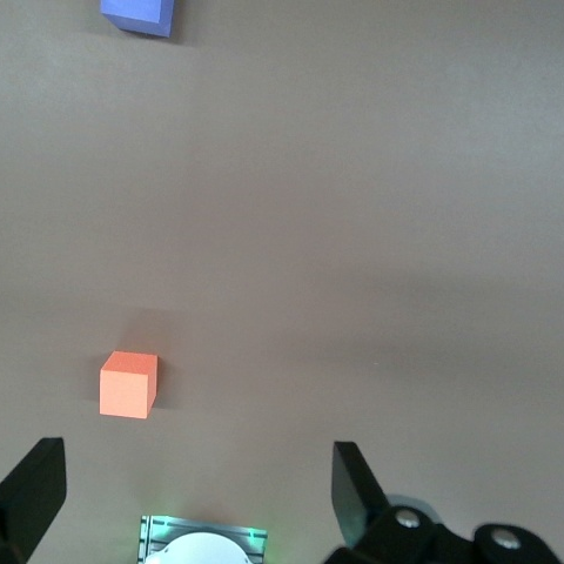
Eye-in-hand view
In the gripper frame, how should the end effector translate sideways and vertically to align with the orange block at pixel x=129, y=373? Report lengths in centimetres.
left by 11.4 and down by 9.7
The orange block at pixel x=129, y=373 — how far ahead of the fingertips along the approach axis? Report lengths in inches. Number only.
15.5
